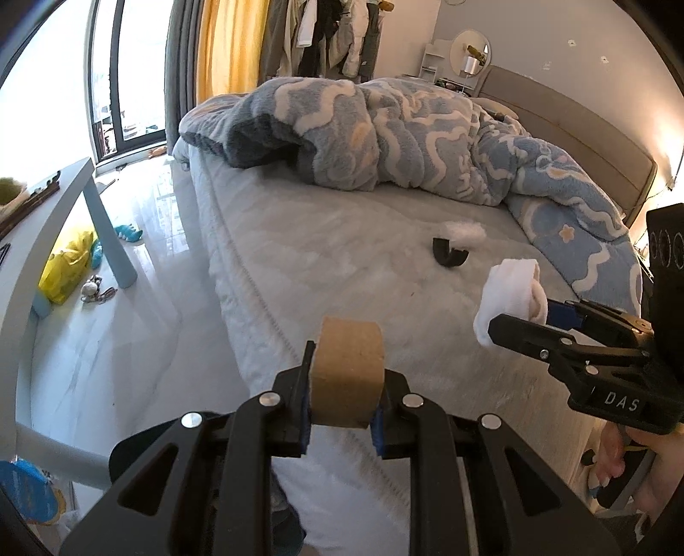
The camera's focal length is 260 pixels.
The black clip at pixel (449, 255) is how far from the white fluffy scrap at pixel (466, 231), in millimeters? About 59 millimeters, straight-line.
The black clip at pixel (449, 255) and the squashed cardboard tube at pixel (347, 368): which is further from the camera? Looks like the black clip.
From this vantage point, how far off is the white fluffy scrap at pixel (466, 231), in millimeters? Roughly 287 millimeters from the viewpoint.
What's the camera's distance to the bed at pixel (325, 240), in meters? Looks like 0.257 meters.
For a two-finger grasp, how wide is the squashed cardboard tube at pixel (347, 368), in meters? 0.023 meters
